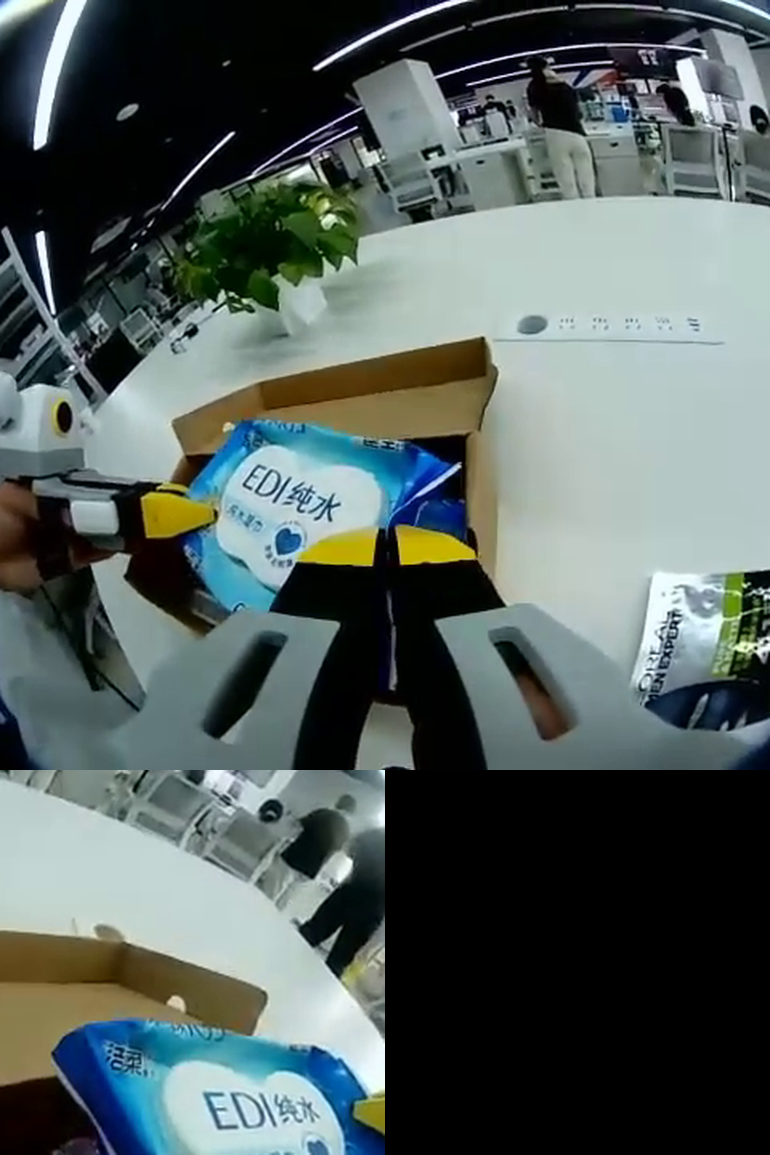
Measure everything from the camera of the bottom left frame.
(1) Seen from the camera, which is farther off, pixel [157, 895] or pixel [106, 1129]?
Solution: pixel [157, 895]
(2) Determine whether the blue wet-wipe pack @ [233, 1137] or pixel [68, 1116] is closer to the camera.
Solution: blue wet-wipe pack @ [233, 1137]
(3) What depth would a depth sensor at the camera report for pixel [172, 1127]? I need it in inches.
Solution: 4.7
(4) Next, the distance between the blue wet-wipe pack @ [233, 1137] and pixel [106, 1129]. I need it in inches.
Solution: 1.8
